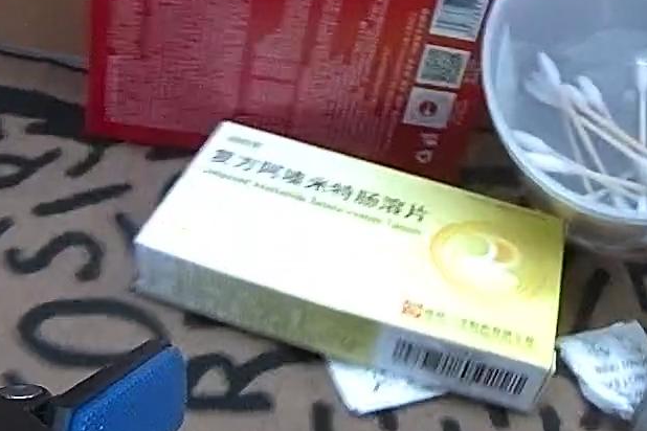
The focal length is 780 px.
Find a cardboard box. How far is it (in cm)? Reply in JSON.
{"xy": [377, 268], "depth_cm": 21.8}
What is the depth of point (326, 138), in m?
0.27
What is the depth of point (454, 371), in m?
0.21
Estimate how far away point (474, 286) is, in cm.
22.1
